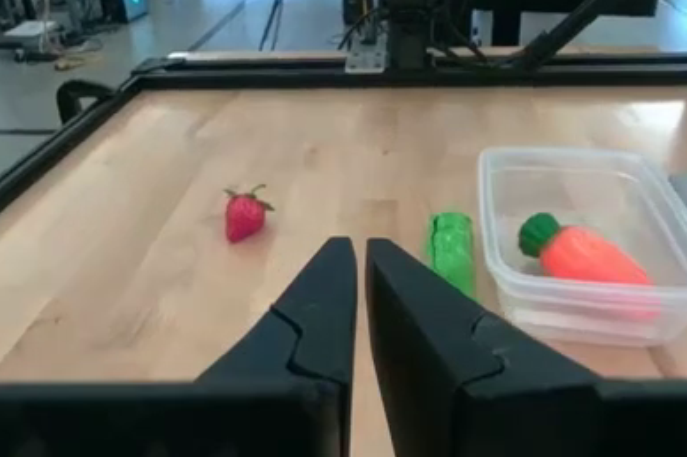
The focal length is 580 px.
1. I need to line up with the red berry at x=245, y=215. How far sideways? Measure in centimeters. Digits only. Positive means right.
-6.3
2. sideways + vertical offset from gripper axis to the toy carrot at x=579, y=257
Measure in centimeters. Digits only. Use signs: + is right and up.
+15.3, -11.4
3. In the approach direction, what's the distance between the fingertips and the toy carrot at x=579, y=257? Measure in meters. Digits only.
0.213
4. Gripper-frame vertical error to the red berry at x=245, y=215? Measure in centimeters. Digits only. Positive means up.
-13.2
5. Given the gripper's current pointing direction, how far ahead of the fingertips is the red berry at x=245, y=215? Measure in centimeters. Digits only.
31.2
